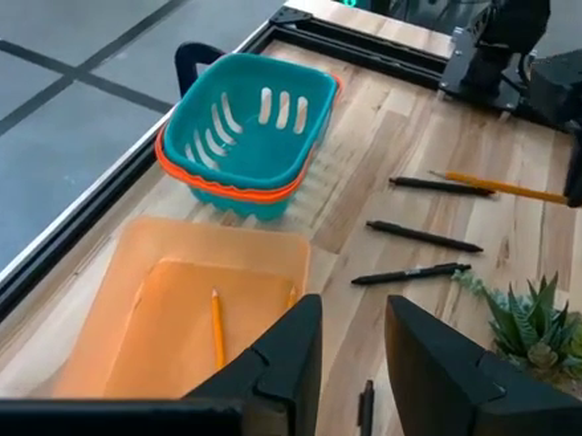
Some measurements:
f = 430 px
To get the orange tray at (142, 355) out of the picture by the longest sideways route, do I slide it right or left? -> right
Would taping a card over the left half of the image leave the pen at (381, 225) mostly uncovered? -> yes
